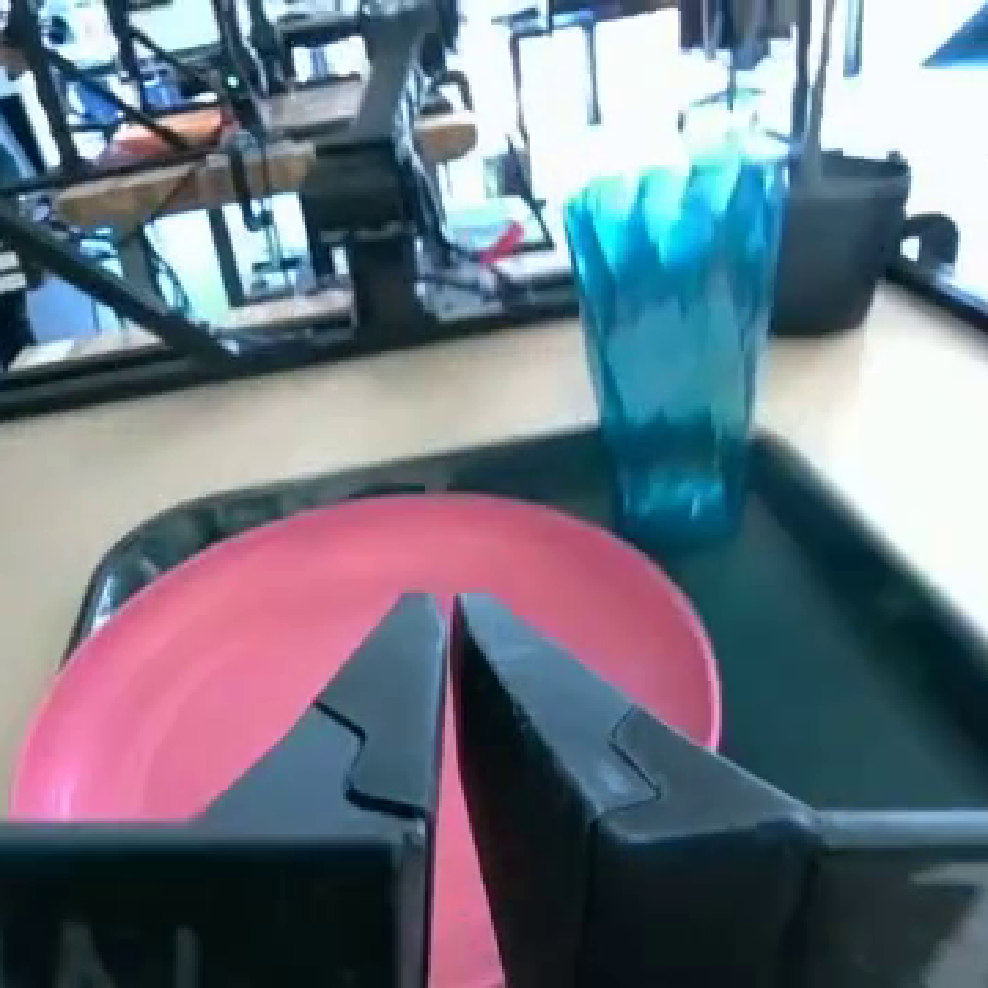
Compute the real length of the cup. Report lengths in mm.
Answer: Approximately 170 mm
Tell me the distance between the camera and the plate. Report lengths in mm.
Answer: Approximately 381 mm
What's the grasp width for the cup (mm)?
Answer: Approximately 75 mm
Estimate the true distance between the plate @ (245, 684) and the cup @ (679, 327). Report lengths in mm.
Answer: Approximately 236 mm
